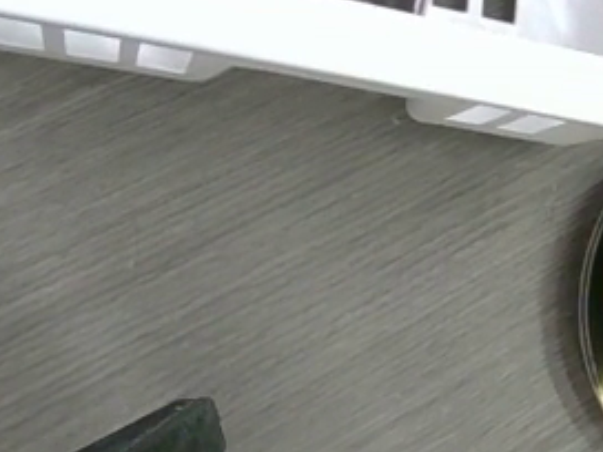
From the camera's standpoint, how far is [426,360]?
358 millimetres

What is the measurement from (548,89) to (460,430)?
0.583ft

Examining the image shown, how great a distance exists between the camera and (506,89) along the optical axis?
0.216m

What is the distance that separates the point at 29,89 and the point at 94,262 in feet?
0.196

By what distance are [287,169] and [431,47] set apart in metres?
0.148

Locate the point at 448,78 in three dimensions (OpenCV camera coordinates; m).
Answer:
(0.033, -0.033, 0.214)

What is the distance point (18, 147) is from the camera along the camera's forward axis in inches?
13.36

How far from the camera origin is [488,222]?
36.9cm

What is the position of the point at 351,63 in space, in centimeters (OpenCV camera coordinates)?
(1.2, -3.4, 20.9)

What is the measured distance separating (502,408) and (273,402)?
0.088 meters

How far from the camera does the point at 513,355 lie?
36.5cm

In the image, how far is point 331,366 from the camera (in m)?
0.352

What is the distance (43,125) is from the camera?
342 millimetres

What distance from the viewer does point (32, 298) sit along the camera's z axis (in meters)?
0.335

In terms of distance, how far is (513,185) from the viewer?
372 mm

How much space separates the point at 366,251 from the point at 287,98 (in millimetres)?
62

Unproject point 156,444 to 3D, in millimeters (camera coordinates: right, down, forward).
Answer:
(-18, 28, 127)
